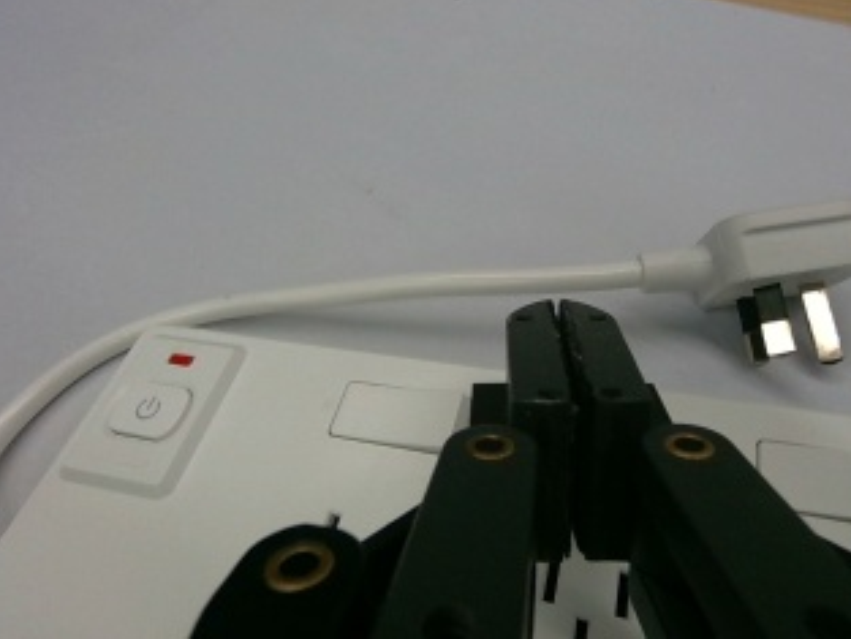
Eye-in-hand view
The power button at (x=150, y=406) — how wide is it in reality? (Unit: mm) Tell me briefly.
Something like 13 millimetres.
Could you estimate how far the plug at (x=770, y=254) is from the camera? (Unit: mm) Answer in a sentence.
That's 135 millimetres.
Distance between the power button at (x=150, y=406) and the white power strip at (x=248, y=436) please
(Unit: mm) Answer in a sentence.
My estimate is 26 millimetres.
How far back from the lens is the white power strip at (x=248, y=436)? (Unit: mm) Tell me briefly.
128 millimetres, roughly.
